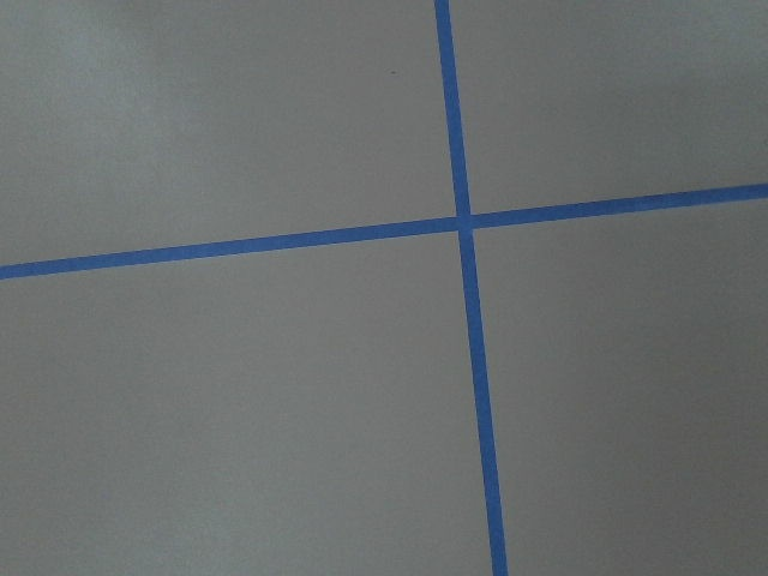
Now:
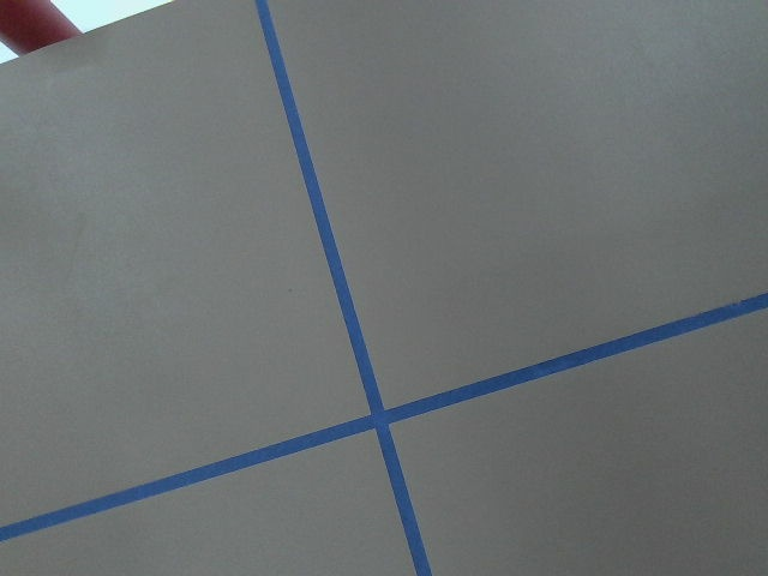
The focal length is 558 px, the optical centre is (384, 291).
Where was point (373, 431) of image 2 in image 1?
[455, 233]
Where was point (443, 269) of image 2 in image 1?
[565, 78]
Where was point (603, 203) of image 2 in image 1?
[756, 38]
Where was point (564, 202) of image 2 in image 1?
[714, 29]
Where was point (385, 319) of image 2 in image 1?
[491, 121]
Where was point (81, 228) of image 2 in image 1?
out of view
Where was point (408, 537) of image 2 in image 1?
[470, 341]
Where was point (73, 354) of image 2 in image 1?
[153, 98]
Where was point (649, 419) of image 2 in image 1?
[747, 273]
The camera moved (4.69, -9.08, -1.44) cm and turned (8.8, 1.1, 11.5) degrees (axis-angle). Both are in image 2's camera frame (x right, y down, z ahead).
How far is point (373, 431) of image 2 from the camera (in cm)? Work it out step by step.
Same point in image 1: (455, 233)
Lens distortion: small
Without the rotation = (455, 233) rotated by (-8.8, -1.1, -11.5) degrees = (439, 307)
Shift in y = 307 - 431 = -124 px
Pixels from centre = 307 - 291 = 16 px
Depth = (focal length * move down - pixels from centre * move ahead) / shift = (558 * (-9.08) - 16 * (-1.44)) / (-124) = (-5066.64 - (-23.04)) / (-124) = -5043.6 / (-124) = 40.7 cm
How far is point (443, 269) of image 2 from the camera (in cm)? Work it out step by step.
Same point in image 1: (565, 78)
Lens distortion: small
Without the rotation = (565, 78) rotated by (-8.8, -1.1, -11.5) degrees = (510, 143)
Shift in y = 143 - 269 = -126 px
Pixels from centre = 143 - 291 = -148 px
Depth = (focal length * move down - pixels from centre * move ahead) / shift = (558 * (-9.08) - (-148) * (-1.44)) / (-126) = (-5066.64 - 213.12) / (-126) = -5279.76 / (-126) = 41.9 cm
